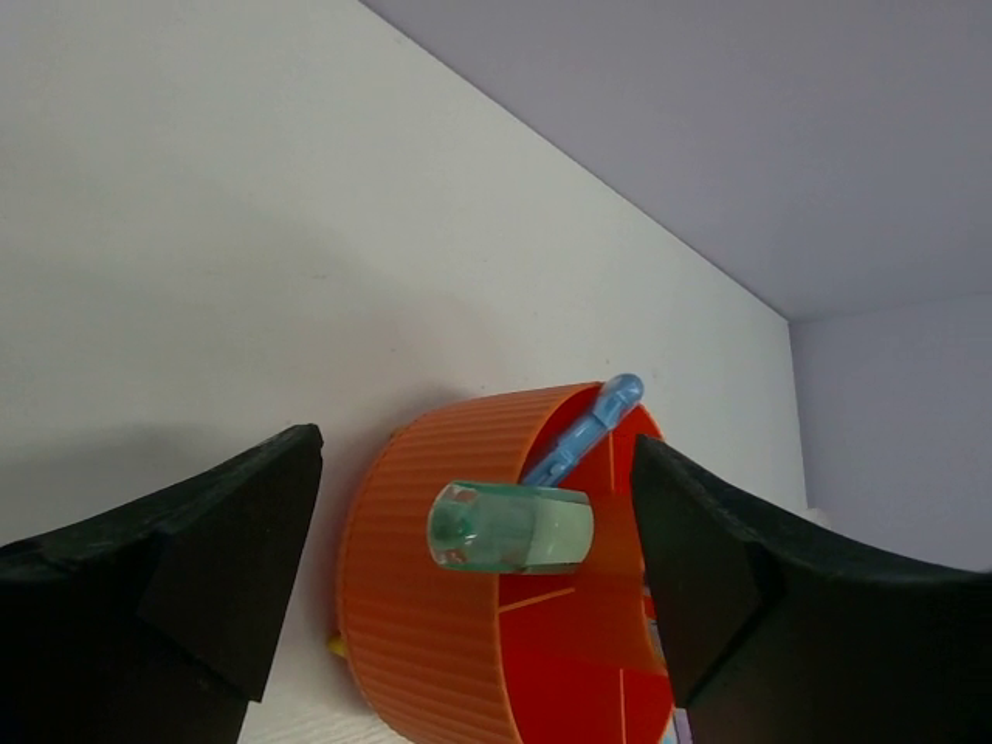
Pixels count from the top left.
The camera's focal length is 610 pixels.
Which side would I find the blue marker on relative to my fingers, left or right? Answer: right
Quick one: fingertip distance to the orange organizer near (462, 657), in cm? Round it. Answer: approx. 7 centimetres
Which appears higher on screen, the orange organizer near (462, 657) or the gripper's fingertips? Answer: the gripper's fingertips
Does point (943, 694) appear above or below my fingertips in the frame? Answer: below
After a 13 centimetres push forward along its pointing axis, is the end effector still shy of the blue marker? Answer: no
